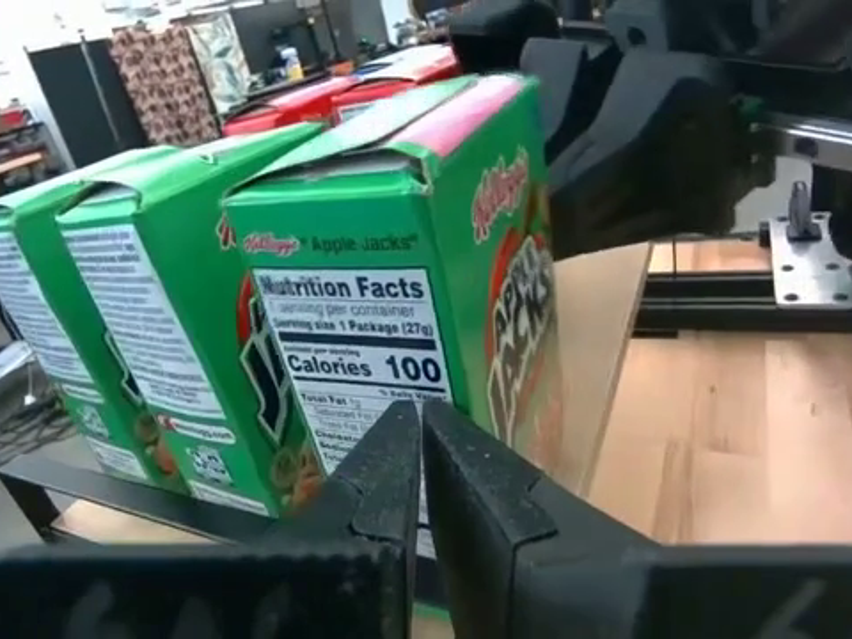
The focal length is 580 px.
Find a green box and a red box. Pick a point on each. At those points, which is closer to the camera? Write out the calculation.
Green box: at (148, 236), depth ≈ 13.1 cm
Red box: at (302, 105), depth ≈ 27.5 cm
Comparison: 13.1 < 27.5
Answer: green box
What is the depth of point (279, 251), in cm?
10.1
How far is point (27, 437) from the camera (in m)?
2.443
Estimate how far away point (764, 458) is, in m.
0.350
